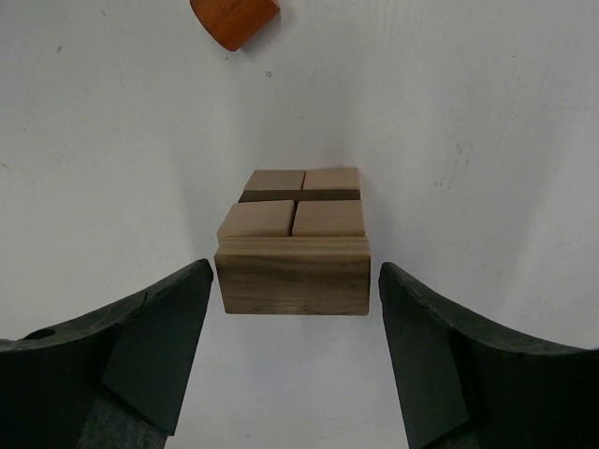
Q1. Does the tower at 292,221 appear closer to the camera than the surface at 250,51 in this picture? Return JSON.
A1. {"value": true}

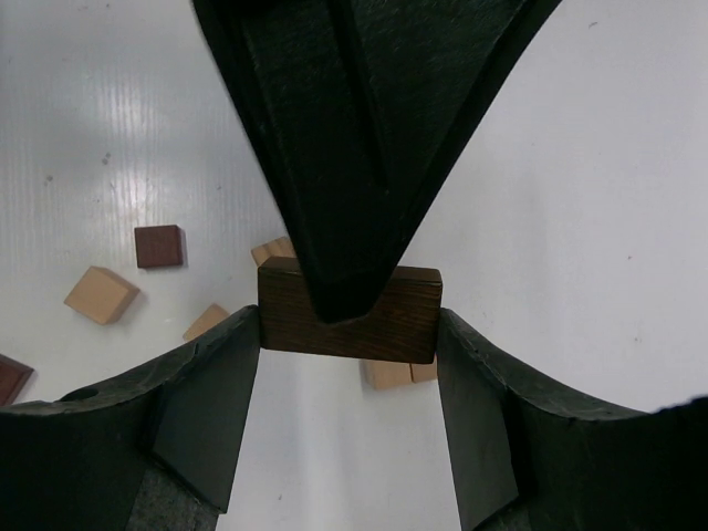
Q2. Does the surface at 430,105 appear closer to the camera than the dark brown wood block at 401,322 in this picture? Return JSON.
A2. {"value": true}

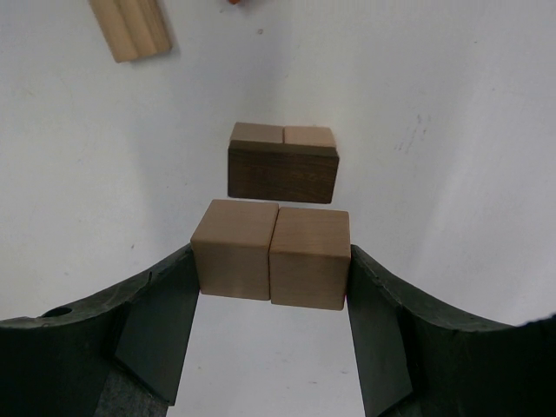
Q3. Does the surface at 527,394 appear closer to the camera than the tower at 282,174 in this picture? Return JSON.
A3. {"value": true}

